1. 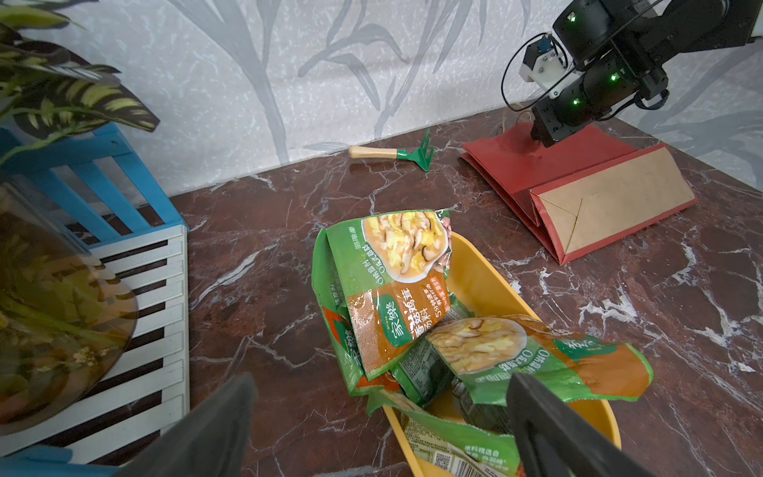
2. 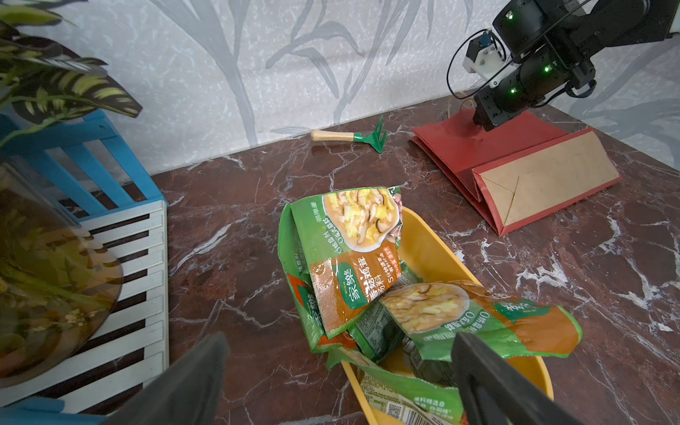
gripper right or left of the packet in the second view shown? Left.
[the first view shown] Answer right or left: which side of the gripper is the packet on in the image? Right.
